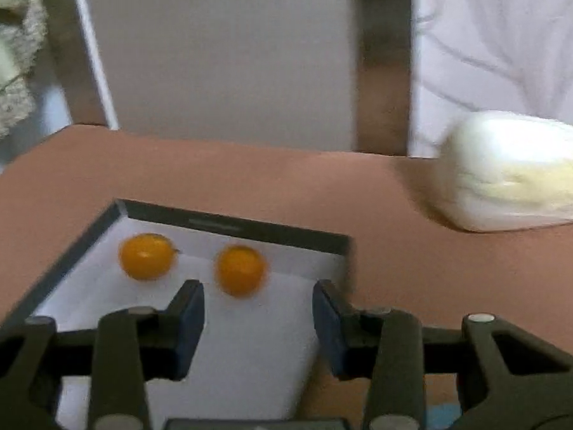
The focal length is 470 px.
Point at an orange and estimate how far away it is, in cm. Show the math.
Location: (146, 256)
Edges: (118, 256), (174, 256)
Span in the image = 174 - 118 = 56 px
Real span ≈ 3.8 cm
Distance from the camera = focal length · real span / span in the image = 470 · 3.8 / 56 = 31.9 cm
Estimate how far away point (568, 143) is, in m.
0.275
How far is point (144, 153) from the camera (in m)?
0.461
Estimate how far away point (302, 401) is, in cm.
20.2
